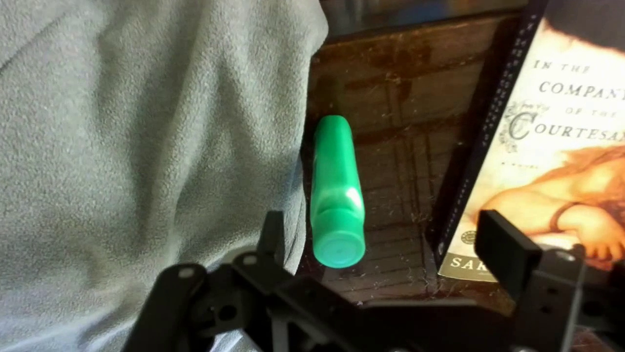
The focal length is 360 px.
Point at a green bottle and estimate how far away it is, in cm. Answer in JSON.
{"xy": [337, 190], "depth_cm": 15.9}
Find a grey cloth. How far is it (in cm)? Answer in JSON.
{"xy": [146, 147], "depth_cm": 18.6}
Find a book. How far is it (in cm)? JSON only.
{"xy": [547, 190], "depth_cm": 22.0}
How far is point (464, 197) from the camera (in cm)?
23.6
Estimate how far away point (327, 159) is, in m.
0.181
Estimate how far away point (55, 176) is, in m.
0.163
